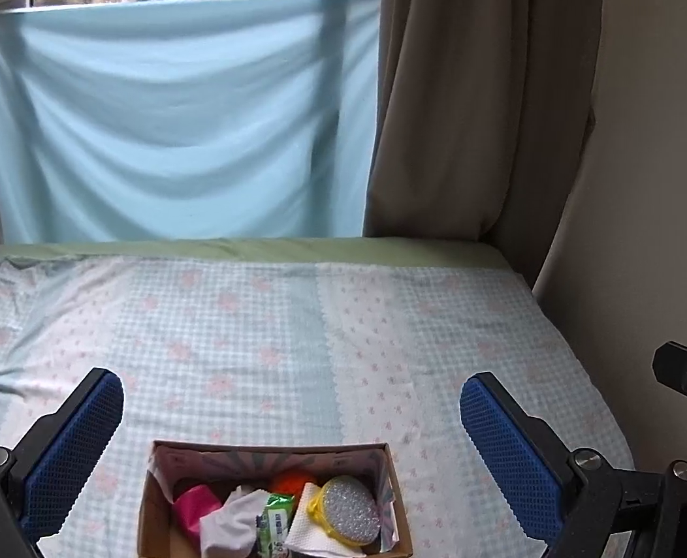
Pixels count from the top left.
the bed at pixel (228, 329) distance from viewpoint (centimeters)	77
further back: the spot at pixel (191, 193) or the cardboard box at pixel (162, 539)	spot at pixel (191, 193)
the spot at pixel (345, 32) depth (centimeters)	94
the spot at pixel (211, 134) to the bed at pixel (228, 329) straight line (centimeters)	60
the spot at pixel (527, 370) camera distance (centimeters)	76
the spot at pixel (450, 380) → the cardboard box at pixel (162, 539) length (centimeters)	56
depth at the spot at pixel (304, 164) (centimeters)	116
